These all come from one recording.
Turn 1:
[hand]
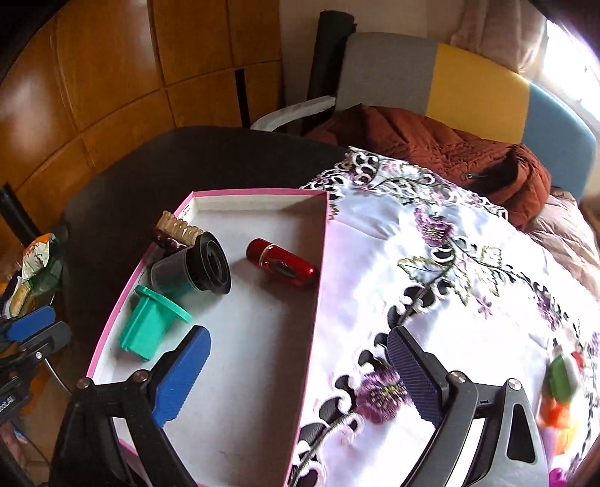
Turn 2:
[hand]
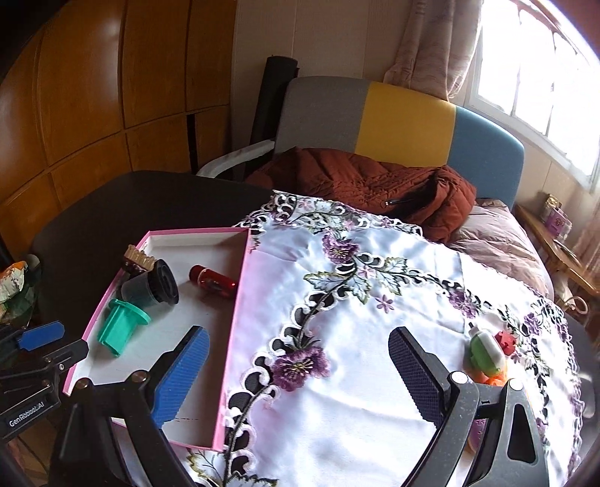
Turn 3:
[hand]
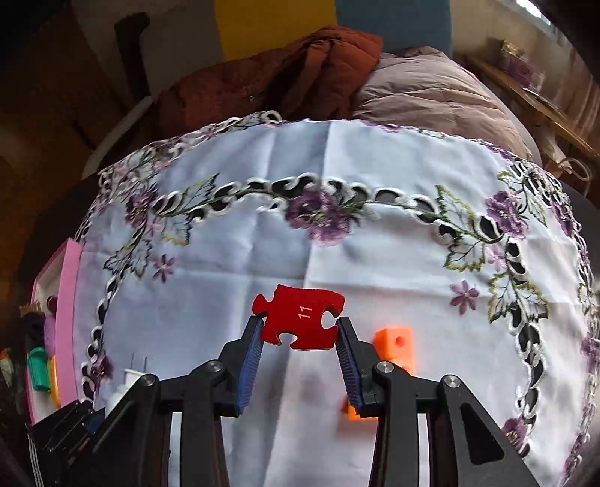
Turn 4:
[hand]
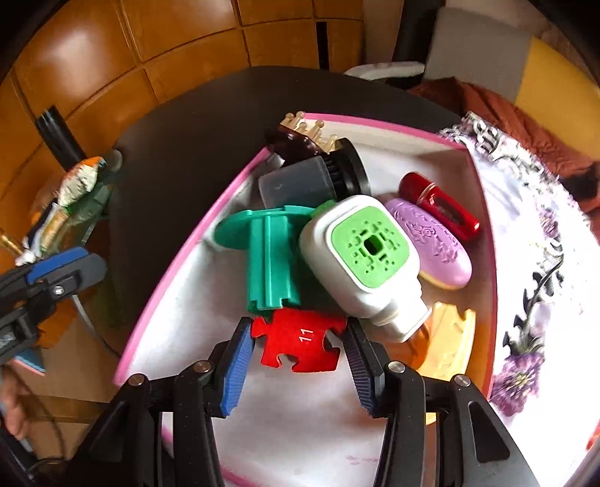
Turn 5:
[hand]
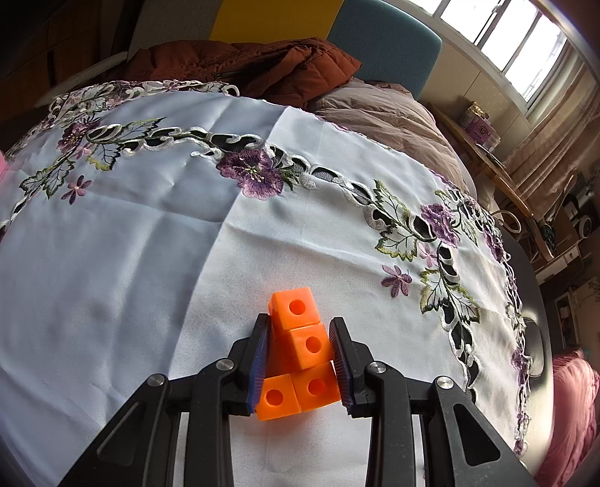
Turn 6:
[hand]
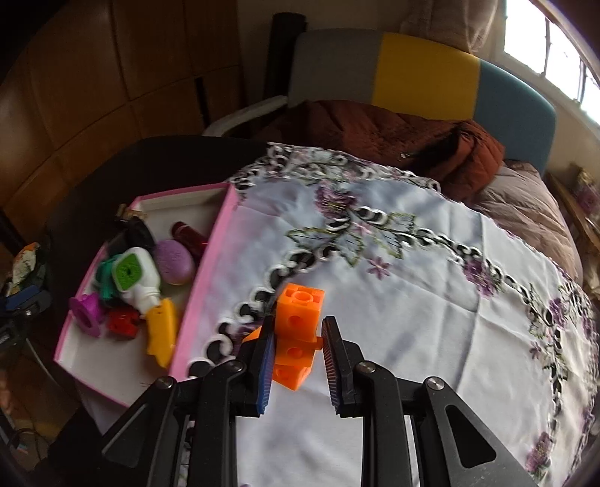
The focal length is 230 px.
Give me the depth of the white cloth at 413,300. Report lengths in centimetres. The depth of the white cloth at 413,300 is 22 centimeters.
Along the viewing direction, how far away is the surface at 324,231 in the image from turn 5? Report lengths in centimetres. From where the picture was taken, the surface at 324,231 in the image from turn 5 is about 16 centimeters away.
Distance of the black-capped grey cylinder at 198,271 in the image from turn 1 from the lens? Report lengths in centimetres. The scene depth at the black-capped grey cylinder at 198,271 in the image from turn 1 is 17 centimeters.
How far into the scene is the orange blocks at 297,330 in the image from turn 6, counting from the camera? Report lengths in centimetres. The distance from the camera to the orange blocks at 297,330 in the image from turn 6 is 11 centimeters.
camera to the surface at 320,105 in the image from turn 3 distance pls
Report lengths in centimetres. The surface at 320,105 in the image from turn 3 is at a depth of 37 centimeters.
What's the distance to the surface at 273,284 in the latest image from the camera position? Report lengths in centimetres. Along the camera's viewing axis, the surface at 273,284 in the latest image is 24 centimeters out.
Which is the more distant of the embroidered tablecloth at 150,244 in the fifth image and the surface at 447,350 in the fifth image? Of the two, the embroidered tablecloth at 150,244 in the fifth image and the surface at 447,350 in the fifth image, the farther is the surface at 447,350 in the fifth image.
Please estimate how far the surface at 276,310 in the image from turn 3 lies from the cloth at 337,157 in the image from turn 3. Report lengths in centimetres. The segment joining the surface at 276,310 in the image from turn 3 and the cloth at 337,157 in the image from turn 3 has a length of 17 centimeters.
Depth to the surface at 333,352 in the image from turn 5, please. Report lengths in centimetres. The camera sees the surface at 333,352 in the image from turn 5 at a depth of 10 centimeters.
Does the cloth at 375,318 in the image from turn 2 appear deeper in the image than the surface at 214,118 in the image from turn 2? no
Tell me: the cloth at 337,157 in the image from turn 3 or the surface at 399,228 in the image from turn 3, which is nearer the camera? Weighing the cloth at 337,157 in the image from turn 3 against the surface at 399,228 in the image from turn 3 for camera distance, the nearer is the surface at 399,228 in the image from turn 3.
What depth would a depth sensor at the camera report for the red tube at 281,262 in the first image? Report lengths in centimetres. The distance from the camera to the red tube at 281,262 in the first image is 20 centimeters.
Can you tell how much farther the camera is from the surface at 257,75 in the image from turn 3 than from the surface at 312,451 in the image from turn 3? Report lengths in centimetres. The camera's distance to the surface at 257,75 in the image from turn 3 is greater than its distance to the surface at 312,451 in the image from turn 3 by 27 centimeters.
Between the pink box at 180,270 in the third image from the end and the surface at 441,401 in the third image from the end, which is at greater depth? Of the two, the pink box at 180,270 in the third image from the end and the surface at 441,401 in the third image from the end, the farther is the pink box at 180,270 in the third image from the end.
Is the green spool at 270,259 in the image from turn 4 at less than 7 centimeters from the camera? no
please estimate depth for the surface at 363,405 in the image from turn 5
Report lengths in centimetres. The surface at 363,405 in the image from turn 5 is at a depth of 6 centimeters.
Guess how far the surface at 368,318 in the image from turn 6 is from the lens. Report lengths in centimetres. The estimated depth of the surface at 368,318 in the image from turn 6 from the camera is 21 centimeters.
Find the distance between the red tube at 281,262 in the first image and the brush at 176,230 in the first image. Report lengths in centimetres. distance from the red tube at 281,262 in the first image to the brush at 176,230 in the first image is roughly 11 centimeters
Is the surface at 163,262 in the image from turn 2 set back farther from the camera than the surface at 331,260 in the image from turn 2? no
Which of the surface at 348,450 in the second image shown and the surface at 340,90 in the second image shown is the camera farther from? When the surface at 348,450 in the second image shown and the surface at 340,90 in the second image shown are compared by camera distance, the farther is the surface at 340,90 in the second image shown.
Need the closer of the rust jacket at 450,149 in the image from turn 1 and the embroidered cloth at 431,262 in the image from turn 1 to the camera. Between the embroidered cloth at 431,262 in the image from turn 1 and the rust jacket at 450,149 in the image from turn 1, the nearer to the camera turns out to be the embroidered cloth.
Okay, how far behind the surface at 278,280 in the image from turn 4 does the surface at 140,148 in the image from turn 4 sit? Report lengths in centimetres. The surface at 140,148 in the image from turn 4 sits deeper in the scene than the surface at 278,280 in the image from turn 4, by 22 centimeters.
